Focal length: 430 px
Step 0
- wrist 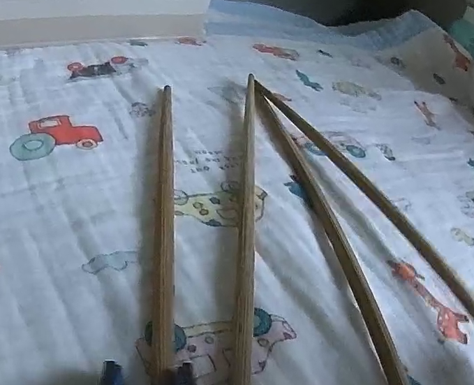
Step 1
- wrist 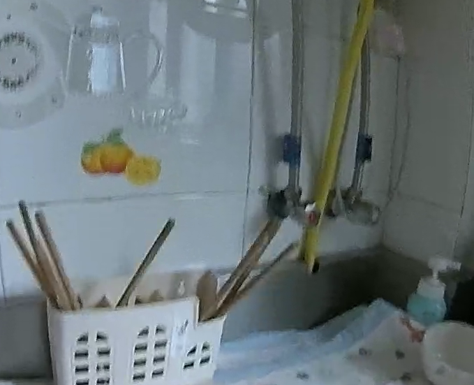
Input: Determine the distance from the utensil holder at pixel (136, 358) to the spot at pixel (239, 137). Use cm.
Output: 31.6 centimetres or so.
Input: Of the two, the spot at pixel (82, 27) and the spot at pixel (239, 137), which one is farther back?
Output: It's the spot at pixel (239, 137).
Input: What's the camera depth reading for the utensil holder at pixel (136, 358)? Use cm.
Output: I'd say 41.0 centimetres.
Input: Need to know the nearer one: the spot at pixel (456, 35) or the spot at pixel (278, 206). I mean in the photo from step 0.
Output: That would be the spot at pixel (278, 206).
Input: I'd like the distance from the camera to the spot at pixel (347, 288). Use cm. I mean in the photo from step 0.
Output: Estimated at 17.2 centimetres.
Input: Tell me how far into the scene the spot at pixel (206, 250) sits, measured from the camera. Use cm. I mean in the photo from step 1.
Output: The depth is 58.5 centimetres.
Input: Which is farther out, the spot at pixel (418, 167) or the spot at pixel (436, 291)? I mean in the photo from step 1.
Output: Farther: the spot at pixel (418, 167)
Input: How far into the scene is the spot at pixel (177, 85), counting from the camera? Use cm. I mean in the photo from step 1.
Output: That's 51.9 centimetres.
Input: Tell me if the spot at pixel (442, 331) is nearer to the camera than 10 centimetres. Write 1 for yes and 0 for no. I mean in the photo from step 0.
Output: 0
